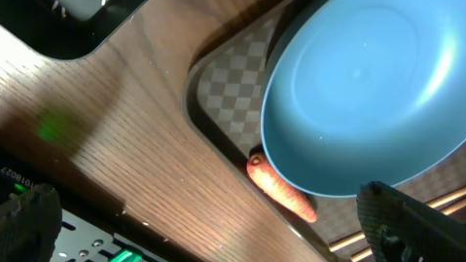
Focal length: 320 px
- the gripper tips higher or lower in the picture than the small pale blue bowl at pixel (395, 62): Lower
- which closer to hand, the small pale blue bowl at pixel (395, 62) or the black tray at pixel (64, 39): The black tray
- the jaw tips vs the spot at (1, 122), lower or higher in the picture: Lower
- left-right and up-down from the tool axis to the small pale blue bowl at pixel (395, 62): 6.4 inches to the right and 1.0 inches down
